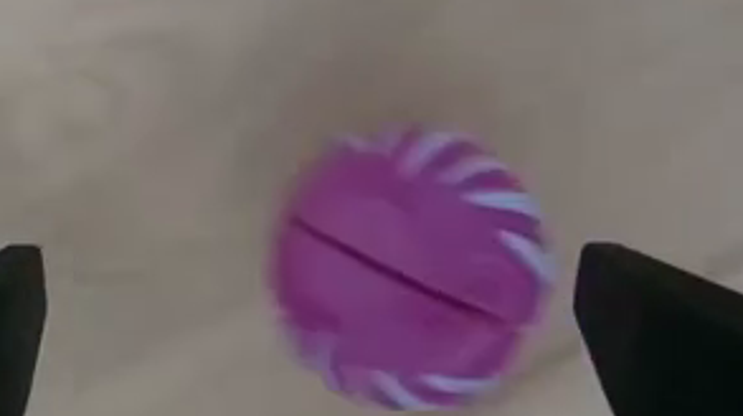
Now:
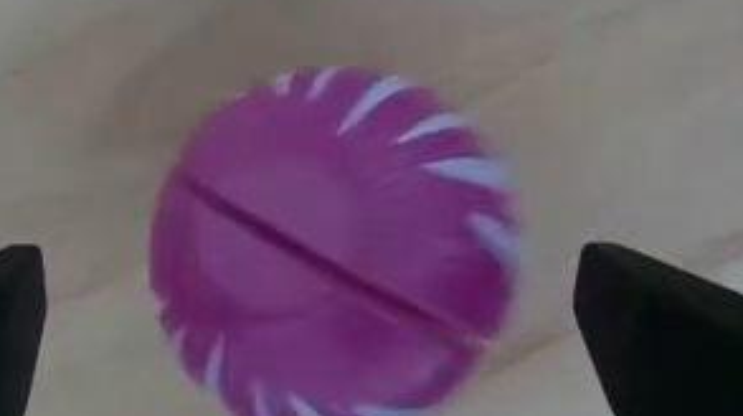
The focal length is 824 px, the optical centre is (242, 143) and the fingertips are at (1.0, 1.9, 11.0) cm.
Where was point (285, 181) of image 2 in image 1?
[362, 215]
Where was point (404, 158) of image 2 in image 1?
[450, 193]
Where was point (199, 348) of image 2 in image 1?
[311, 344]
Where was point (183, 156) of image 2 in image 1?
[289, 200]
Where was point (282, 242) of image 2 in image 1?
[363, 259]
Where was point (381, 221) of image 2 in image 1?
[433, 241]
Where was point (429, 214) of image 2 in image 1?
[470, 234]
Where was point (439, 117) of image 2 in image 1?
[480, 161]
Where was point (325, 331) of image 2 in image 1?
[401, 324]
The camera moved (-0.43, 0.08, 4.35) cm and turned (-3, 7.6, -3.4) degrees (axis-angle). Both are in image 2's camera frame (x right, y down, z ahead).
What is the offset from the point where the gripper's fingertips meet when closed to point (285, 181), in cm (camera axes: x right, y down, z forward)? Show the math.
Same point in image 1: (362, 215)
Lens distortion: small
Corrected for the turn = (362, 215) rotated by (3, -7.6, 3.4) degrees = (249, 175)
Parallax in x = 249 − 285 = -36 px
Pixels from centre = 249 − 242 = 7 px
Depth = (focal length × move right − pixels from centre × move ahead) ÷ parallax = (824 × (-0.43) − 7 × 4.35) ÷ (-36) = (-354.32 − 30.45) ÷ (-36) = -384.77 ÷ (-36) = 10.7 cm
Right of the camera = (x − centre x) × depth ÷ focal length = (285 − 242) × 10.7 ÷ 824 = 0.6 cm
Down from the camera = (y − centre y) × depth ÷ focal length = (181 − 143) × 10.7 ÷ 824 = 0.5 cm
From the fingertips = (right, down, depth) − fingertips = (0.6, 0.5, 10.7) − (1.0, 1.9, 11.0) = (-0.4, -1.4, -0.3) cm
Would closing now pinch that exact spot? maybe
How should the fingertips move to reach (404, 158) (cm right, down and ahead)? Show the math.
Same point in image 1: (450, 193)
Lens distortion: small
Corrected for the turn = (450, 193) rotated by (3, -7.6, 3.4) degrees = (335, 158)
Parallax in x = 335 − 404 = -69 px
Pixels from centre = 335 − 242 = 93 px
Depth = (focal length × move right − pixels from centre × move ahead) ÷ parallax = (824 × (-0.43) − 93 × 4.35) ÷ (-69) = (-354.32 − 404.55) ÷ (-69) = -758.87 ÷ (-69) = 11.0 cm
Right of the camera = (x − centre x) × depth ÷ focal length = (404 − 242) × 11.0 ÷ 824 = 2.2 cm
Down from the camera = (y − centre y) × depth ÷ focal length = (158 − 143) × 11.0 ÷ 824 = 0.2 cm
From the fingertips = (right, down, depth) − fingertips = (2.2, 0.2, 11.0) − (1.0, 1.9, 11.0) = (1.2, -1.7, 0.0) cm
Would closing now pinch that exact spot? maybe
